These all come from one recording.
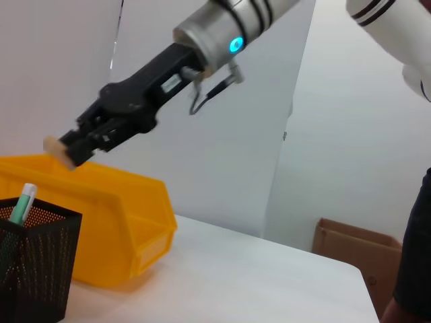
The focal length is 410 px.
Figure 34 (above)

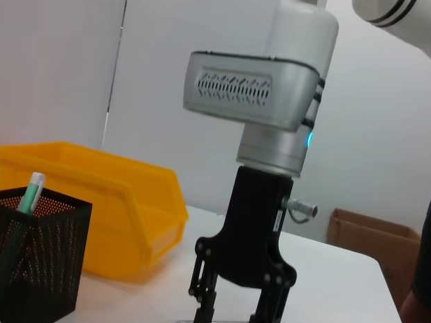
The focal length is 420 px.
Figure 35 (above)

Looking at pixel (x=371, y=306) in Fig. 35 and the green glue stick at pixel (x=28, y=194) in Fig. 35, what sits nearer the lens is the green glue stick at pixel (x=28, y=194) in Fig. 35.
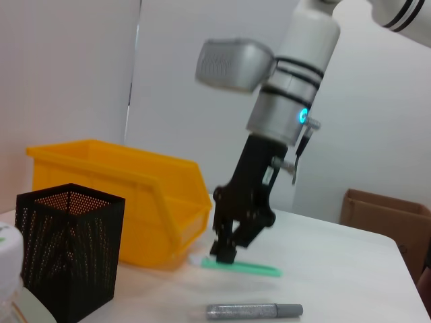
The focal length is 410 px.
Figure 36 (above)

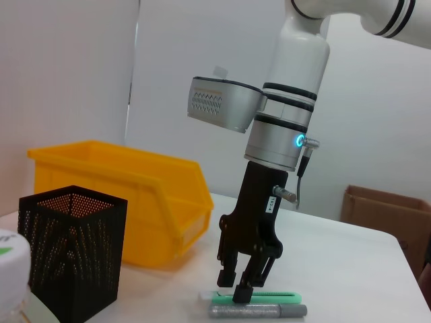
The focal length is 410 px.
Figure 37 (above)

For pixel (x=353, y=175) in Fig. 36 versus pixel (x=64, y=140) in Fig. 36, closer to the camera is pixel (x=64, y=140) in Fig. 36.
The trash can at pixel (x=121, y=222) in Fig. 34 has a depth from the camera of 45.5cm.
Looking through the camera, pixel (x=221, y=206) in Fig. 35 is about 89.1cm away.
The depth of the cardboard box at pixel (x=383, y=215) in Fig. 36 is 234.6cm.
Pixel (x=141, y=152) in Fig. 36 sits 60.6cm from the camera.
